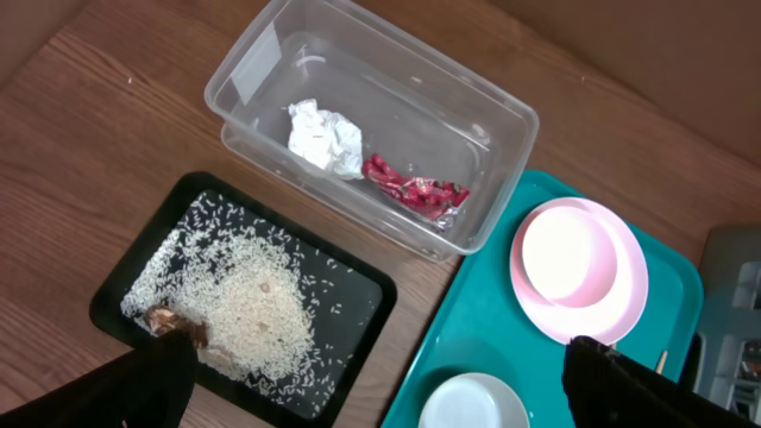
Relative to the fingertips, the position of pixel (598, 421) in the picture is lower.
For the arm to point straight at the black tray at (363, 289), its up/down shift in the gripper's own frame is 205mm down.
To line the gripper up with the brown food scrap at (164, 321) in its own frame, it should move 226mm to the left and 204mm down.
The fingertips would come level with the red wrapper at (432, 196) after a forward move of 335mm.
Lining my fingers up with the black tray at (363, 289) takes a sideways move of 21mm to the left.
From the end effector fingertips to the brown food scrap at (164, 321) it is 386mm.
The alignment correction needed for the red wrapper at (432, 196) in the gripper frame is 57mm to the right and 103mm down.
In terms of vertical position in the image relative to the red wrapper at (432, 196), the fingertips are further down.
